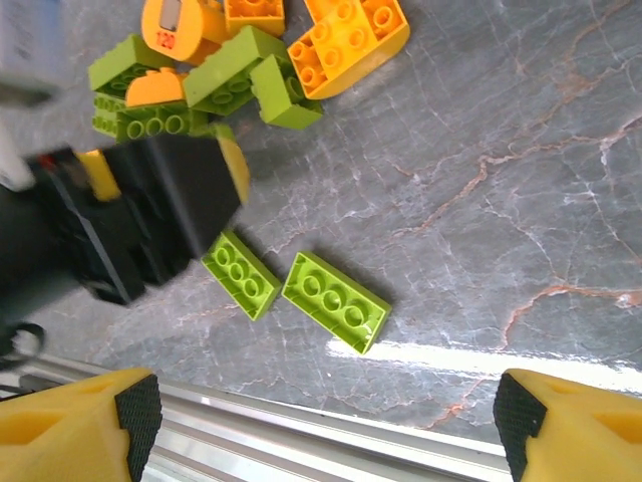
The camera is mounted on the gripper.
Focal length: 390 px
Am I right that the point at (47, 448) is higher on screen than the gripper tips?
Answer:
no
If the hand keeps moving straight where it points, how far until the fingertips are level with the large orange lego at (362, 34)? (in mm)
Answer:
145 mm
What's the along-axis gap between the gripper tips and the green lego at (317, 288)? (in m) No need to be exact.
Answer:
0.13 m
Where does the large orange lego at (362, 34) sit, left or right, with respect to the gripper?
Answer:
right
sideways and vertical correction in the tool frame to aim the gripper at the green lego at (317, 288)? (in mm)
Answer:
5 mm left, 60 mm down
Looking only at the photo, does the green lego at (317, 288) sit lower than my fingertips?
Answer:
no
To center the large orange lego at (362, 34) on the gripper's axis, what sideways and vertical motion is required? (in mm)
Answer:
18 mm right, 78 mm up
